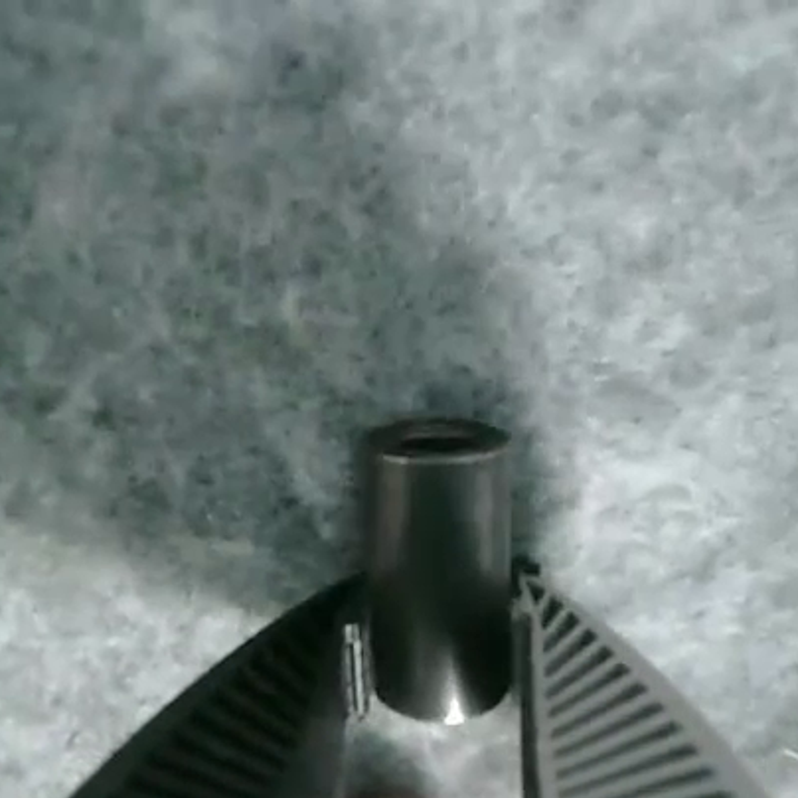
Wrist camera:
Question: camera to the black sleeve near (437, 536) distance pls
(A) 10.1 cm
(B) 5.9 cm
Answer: A

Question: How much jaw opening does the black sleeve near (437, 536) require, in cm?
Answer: 1.8 cm

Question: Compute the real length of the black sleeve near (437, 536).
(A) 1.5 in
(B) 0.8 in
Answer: A

